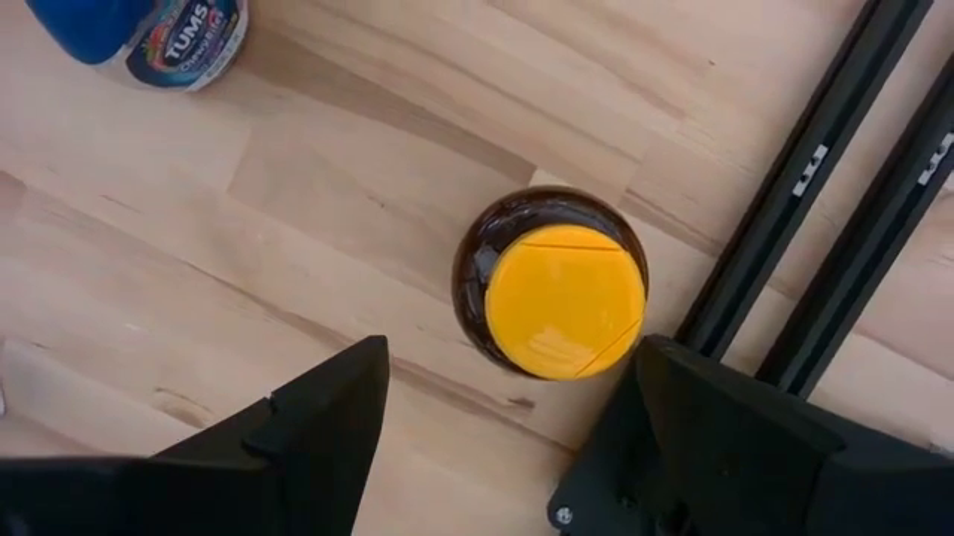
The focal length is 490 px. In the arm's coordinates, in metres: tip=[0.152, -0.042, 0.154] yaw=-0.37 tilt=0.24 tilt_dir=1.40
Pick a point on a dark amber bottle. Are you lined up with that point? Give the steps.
Dark amber bottle: at (552, 294)
Going straight down, the gripper lands at: (515, 318)
Error right in the image ≈ 0.011 m
Error up in the image ≈ 0.007 m
Image right, in the arm's axes = (cos(yaw), sin(yaw)) = (cos(-0.37), sin(-0.37)) = (0.932, -0.362)
Image up, in the arm's axes = (-sin(yaw), cos(yaw)) = (0.362, 0.932)
Move = error right * image right + error up * image up = 0.011 * (0.932, -0.362) + 0.007 * (0.362, 0.932) = (0.013, 0.003) m
New position = tip + move = (0.152, -0.042) + (0.013, 0.003) = (0.165, -0.039) m
Length of the move = sqrt(0.013^2 + 0.003^2) = 0.013 m
Lined up (within 0.02 m)? 0.013 < 0.02, so yes
